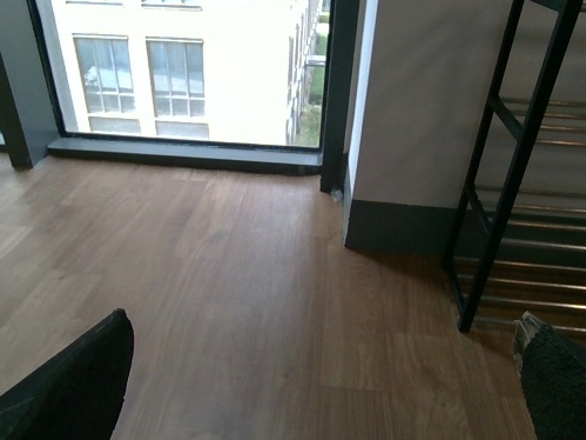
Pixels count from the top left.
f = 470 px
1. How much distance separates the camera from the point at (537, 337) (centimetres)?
9.2
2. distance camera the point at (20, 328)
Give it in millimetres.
749
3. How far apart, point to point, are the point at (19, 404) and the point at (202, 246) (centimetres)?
91.9
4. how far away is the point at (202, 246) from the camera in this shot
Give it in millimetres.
974
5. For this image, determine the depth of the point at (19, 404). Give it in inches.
2.7
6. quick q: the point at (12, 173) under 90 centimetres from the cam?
no
